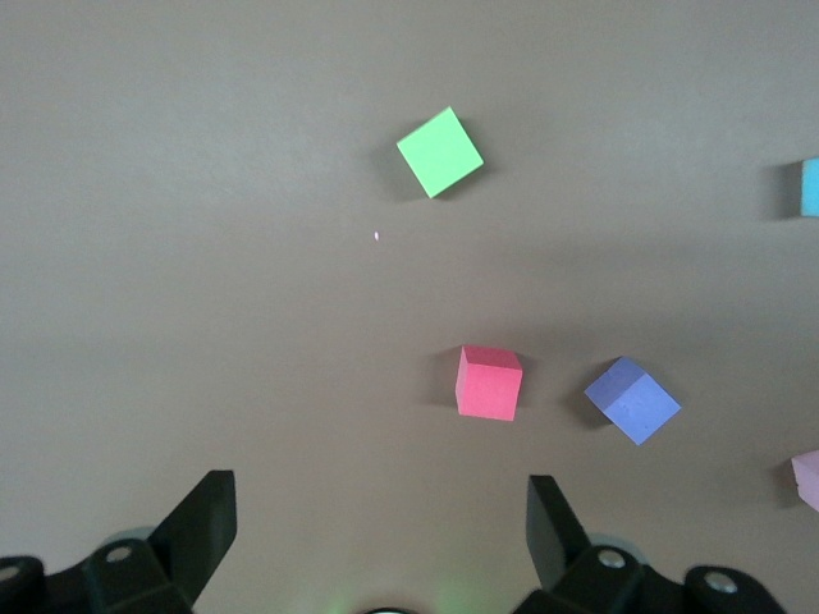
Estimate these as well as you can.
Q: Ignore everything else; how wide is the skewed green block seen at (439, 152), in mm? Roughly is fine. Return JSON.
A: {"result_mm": 61}
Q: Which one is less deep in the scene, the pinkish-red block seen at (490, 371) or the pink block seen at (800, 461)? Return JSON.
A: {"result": "pinkish-red block"}
